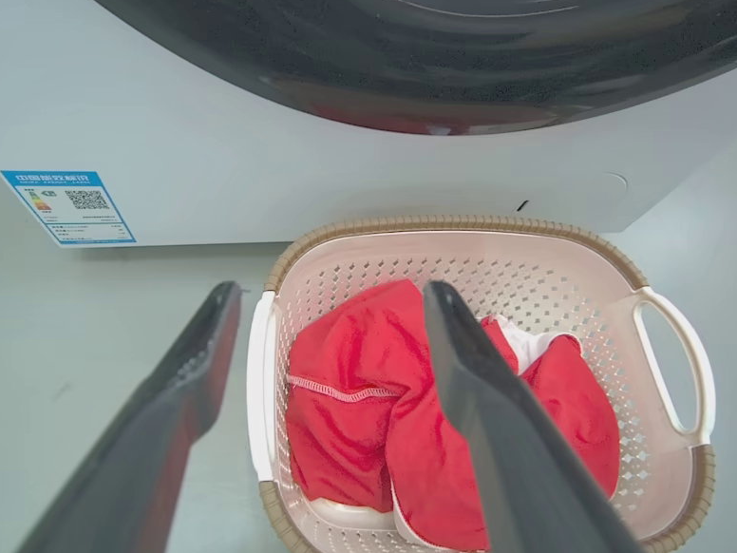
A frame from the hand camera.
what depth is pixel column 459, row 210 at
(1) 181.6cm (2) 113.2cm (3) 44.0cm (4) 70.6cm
(3)
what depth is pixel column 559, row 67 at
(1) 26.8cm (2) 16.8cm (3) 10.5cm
(1)
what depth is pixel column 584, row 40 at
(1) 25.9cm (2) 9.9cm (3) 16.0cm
(1)
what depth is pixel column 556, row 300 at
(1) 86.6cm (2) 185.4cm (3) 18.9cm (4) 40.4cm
(4)
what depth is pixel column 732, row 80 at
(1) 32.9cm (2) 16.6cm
(1)
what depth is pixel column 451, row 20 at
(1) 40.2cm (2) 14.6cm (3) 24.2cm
(3)
